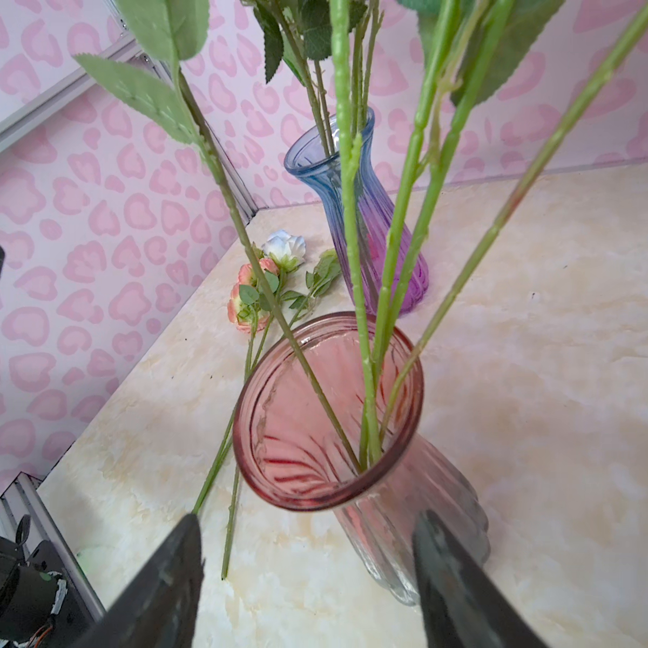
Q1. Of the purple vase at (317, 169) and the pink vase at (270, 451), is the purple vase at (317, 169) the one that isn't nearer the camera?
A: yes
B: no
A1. A

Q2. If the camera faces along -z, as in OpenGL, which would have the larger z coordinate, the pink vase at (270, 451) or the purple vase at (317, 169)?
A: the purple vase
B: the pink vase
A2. B

